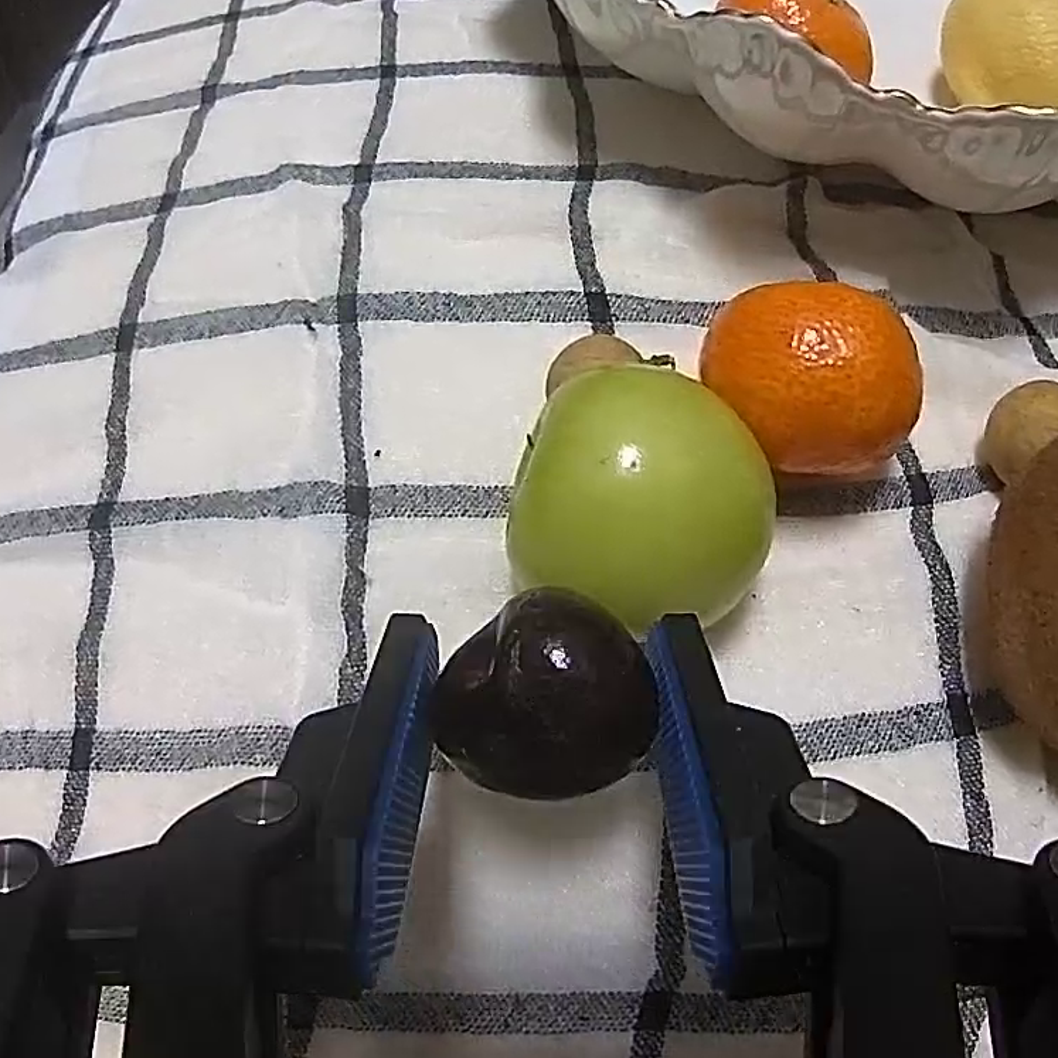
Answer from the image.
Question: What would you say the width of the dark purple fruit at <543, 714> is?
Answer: approx. 2.8 cm

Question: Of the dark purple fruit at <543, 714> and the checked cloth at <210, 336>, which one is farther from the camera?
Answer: the checked cloth

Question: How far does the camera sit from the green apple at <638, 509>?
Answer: approx. 13.3 cm

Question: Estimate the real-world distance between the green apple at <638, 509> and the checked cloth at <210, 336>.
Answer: approx. 12.6 cm

